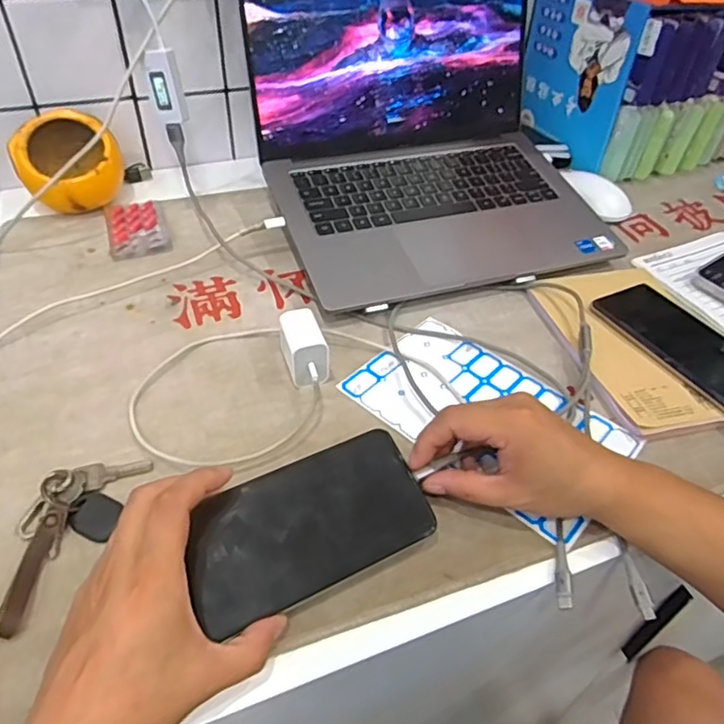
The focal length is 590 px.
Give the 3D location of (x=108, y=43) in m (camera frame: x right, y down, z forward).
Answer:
(-0.261, -0.327, 0.607)

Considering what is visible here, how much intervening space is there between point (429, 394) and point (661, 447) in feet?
0.566

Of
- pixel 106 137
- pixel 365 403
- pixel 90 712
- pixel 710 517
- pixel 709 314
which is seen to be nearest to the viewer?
pixel 90 712

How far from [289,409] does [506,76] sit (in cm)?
48.6

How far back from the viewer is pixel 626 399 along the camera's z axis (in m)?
0.450

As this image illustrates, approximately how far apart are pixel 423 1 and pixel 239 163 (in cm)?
27.7

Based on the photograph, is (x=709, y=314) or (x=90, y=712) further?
(x=709, y=314)

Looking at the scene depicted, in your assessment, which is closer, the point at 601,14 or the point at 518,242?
the point at 518,242

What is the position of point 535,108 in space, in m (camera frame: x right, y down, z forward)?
(0.233, -0.340, 0.793)

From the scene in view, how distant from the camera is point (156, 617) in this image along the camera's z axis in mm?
271

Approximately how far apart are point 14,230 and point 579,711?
3.584 feet

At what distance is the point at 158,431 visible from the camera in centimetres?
41.6

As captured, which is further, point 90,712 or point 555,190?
point 555,190

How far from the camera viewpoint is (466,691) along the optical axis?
1.024 metres

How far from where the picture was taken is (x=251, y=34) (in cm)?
57.2

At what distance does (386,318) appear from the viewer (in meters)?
0.519

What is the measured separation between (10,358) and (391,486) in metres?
0.321

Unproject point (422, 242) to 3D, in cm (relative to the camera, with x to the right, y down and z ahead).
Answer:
(5.7, -11.4, 56.1)

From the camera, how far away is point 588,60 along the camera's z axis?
0.690 m

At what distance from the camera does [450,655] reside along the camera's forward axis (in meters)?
1.045

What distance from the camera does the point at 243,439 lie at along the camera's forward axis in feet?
1.361

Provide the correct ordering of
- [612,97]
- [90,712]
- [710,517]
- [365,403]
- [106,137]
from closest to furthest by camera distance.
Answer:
[90,712], [710,517], [365,403], [106,137], [612,97]

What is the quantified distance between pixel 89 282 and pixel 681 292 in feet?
1.817
